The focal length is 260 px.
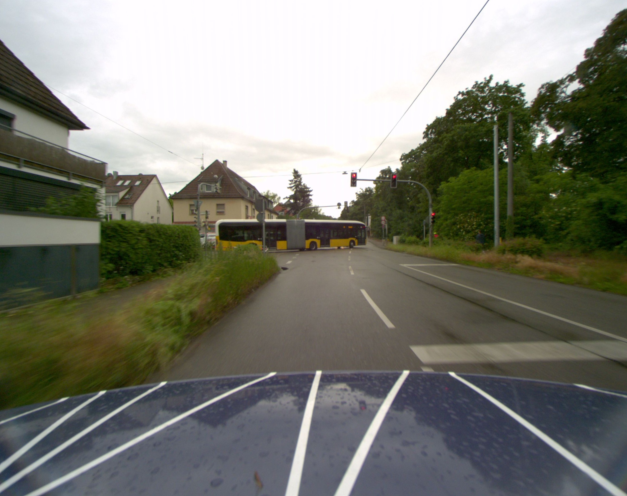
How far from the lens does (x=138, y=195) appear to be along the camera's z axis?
39.2 metres

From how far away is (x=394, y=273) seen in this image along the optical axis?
35.1 feet

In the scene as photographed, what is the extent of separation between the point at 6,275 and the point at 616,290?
1369 centimetres

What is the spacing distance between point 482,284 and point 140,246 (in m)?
11.3

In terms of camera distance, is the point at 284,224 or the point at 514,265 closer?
the point at 514,265

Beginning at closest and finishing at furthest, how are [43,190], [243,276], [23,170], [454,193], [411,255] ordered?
[243,276], [23,170], [43,190], [411,255], [454,193]

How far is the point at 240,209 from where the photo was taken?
37.6m

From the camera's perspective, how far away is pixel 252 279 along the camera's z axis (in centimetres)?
749

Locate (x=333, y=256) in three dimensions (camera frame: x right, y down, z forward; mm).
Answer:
(1600, 654, 20023)

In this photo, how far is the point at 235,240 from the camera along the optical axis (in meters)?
25.0

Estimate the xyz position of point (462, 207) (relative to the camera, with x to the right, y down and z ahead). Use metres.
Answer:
(14.33, -3.87, 24.42)

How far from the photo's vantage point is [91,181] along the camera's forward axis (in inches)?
476

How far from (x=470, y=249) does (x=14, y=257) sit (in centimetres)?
1757

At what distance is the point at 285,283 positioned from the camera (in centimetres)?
942

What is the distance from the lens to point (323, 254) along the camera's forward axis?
22.5 meters

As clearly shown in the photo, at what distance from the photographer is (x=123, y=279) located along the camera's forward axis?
27.1 ft

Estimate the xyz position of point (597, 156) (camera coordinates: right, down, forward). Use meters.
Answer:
(17.81, -5.71, 15.62)

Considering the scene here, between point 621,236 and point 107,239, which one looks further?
point 621,236

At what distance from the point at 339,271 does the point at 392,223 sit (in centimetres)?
3691

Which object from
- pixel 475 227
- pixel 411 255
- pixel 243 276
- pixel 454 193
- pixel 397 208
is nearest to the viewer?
pixel 243 276

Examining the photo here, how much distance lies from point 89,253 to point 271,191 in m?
67.9

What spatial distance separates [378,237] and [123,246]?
204 feet

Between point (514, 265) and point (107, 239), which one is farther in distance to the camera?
point (514, 265)
